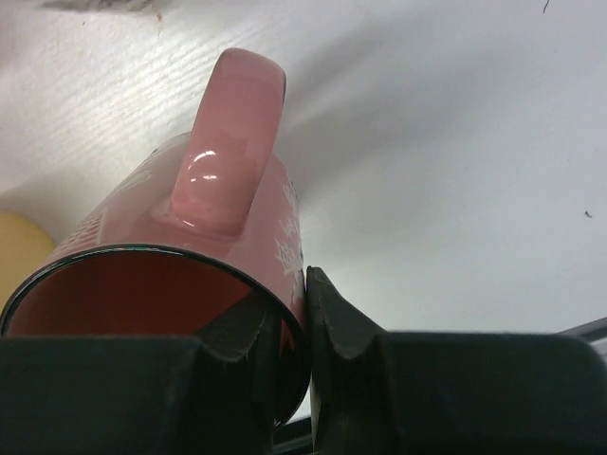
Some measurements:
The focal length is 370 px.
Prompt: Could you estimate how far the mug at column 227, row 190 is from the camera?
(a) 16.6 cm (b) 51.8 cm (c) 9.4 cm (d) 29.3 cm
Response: c

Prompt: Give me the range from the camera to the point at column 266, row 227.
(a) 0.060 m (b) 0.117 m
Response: b

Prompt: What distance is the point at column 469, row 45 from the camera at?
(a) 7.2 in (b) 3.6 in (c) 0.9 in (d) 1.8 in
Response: a

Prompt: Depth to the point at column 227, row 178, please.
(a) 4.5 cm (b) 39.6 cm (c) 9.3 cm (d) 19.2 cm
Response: c

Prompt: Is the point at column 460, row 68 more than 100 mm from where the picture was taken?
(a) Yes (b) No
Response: a

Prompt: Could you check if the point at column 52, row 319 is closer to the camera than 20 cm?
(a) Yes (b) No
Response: a

